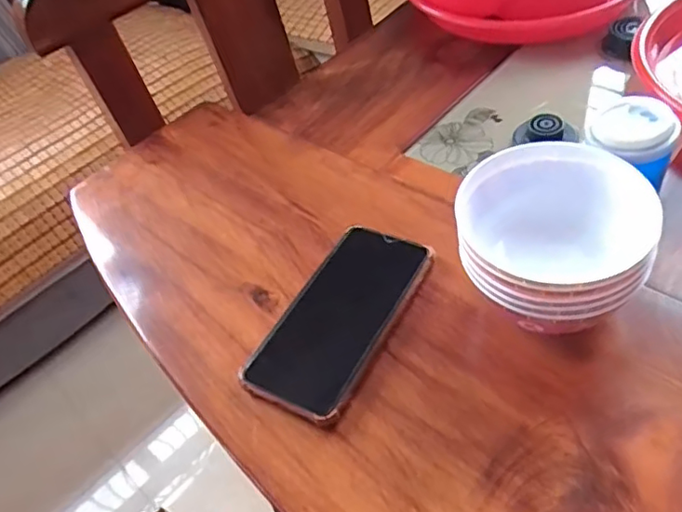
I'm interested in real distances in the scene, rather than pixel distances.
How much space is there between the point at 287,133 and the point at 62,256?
2.628ft

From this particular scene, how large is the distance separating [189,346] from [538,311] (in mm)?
247

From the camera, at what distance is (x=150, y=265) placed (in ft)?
1.666

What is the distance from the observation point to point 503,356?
381mm

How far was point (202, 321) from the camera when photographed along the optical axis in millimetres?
450

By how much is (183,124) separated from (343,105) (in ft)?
0.576

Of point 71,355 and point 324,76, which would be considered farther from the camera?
point 71,355

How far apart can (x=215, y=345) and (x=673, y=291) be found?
0.317 meters

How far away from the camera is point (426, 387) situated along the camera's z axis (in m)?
0.375

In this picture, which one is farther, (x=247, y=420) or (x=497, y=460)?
(x=247, y=420)

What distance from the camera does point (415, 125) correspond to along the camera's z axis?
57.4 centimetres

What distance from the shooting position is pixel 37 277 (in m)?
1.209

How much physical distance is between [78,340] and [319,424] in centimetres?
121.0

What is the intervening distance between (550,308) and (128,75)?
721 millimetres

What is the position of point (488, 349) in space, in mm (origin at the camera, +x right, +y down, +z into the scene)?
(97, 61, 388)

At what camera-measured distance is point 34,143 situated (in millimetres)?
1302

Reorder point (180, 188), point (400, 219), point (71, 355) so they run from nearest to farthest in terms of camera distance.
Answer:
point (400, 219) → point (180, 188) → point (71, 355)

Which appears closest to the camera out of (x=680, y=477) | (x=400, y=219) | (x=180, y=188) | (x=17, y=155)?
(x=680, y=477)

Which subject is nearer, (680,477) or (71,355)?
(680,477)

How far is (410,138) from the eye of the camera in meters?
0.563

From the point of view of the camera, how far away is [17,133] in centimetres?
136.0

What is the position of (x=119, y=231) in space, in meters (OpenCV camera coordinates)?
(-0.199, -0.022, 0.550)

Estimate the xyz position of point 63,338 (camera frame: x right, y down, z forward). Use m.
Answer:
(-0.637, 0.190, 1.413)
